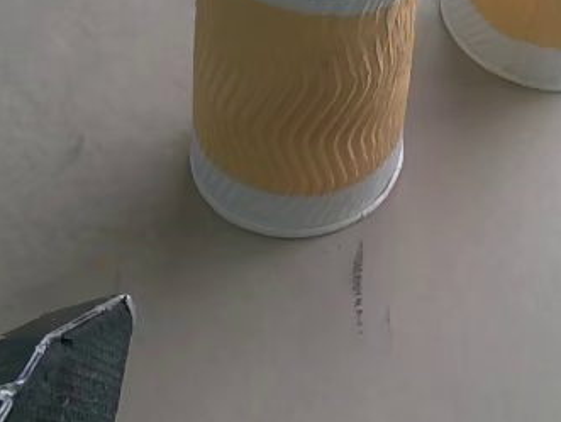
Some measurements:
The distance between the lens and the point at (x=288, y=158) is 18.6 centimetres.
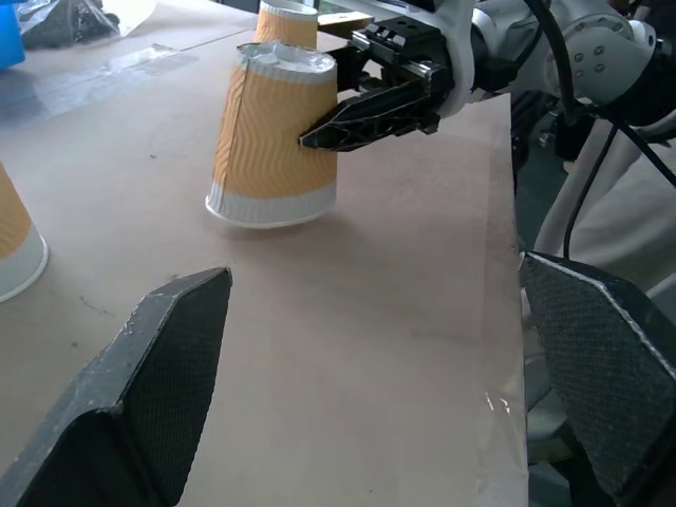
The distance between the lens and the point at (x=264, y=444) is 15.6 centimetres.
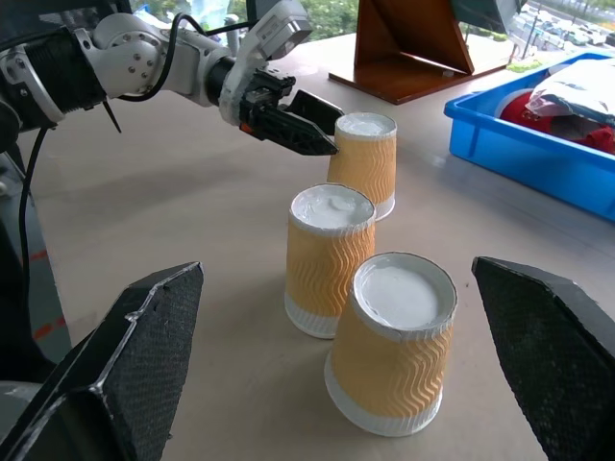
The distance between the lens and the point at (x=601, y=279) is 30.1 centimetres.
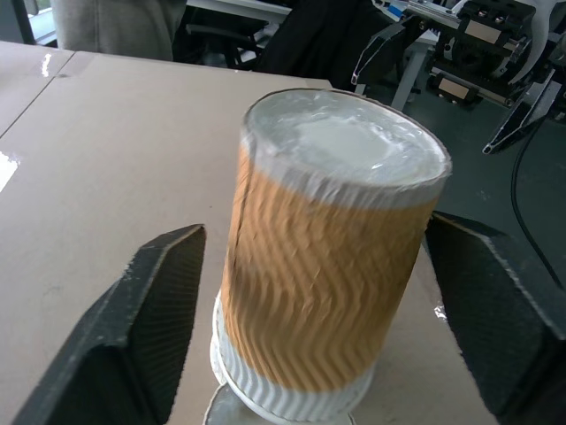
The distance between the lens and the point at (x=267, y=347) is 9.6 centimetres.
